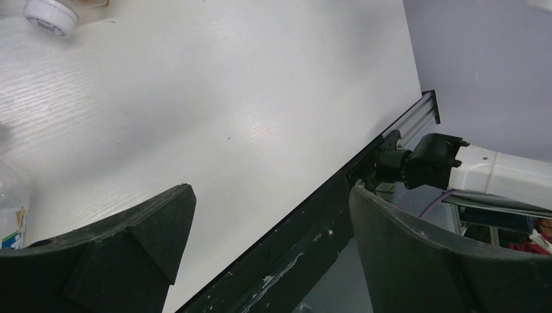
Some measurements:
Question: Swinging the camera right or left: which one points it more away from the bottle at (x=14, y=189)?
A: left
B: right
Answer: B

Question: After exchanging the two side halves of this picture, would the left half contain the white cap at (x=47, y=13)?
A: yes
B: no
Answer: B

